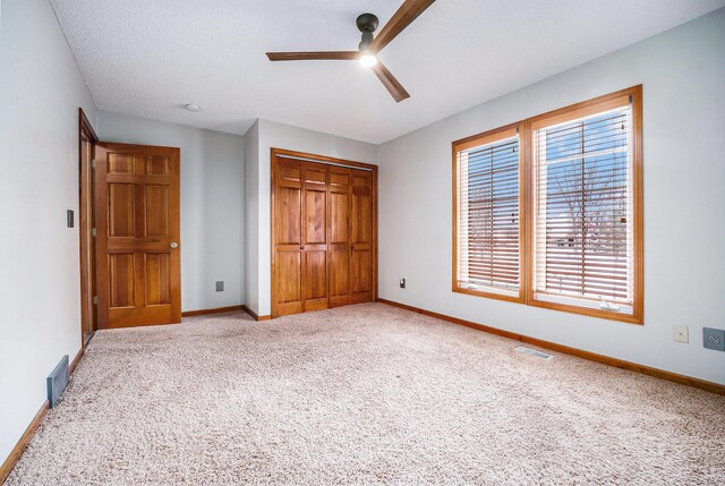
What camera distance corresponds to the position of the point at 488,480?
1359mm

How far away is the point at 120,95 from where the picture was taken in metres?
3.41

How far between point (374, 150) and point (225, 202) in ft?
7.89

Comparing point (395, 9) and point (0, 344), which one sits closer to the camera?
point (0, 344)

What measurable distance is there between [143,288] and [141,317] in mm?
340

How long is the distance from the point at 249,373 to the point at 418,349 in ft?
4.87

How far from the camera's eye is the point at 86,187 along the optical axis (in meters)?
3.45

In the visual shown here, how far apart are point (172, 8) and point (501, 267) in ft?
11.7

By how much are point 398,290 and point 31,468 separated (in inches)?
156

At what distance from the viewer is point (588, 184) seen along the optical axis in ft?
9.10

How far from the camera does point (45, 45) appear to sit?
201cm

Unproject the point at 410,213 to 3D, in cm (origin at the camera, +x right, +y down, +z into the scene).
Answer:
(69, -42, 461)

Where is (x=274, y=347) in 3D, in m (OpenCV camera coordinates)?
(-0.84, 0.99, 3.08)

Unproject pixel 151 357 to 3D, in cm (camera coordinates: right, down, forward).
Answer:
(-182, 99, 279)

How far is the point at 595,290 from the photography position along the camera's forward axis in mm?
2766

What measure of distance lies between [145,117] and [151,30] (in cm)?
205

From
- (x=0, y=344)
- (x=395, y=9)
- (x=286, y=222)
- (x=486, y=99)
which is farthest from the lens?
(x=286, y=222)

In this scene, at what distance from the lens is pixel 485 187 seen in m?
3.65

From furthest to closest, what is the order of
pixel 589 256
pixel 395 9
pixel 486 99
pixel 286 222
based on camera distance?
pixel 286 222
pixel 486 99
pixel 589 256
pixel 395 9

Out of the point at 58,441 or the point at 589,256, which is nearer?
the point at 58,441

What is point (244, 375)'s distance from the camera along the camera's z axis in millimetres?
2430

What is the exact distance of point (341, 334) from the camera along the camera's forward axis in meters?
3.48

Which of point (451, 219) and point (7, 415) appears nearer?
point (7, 415)
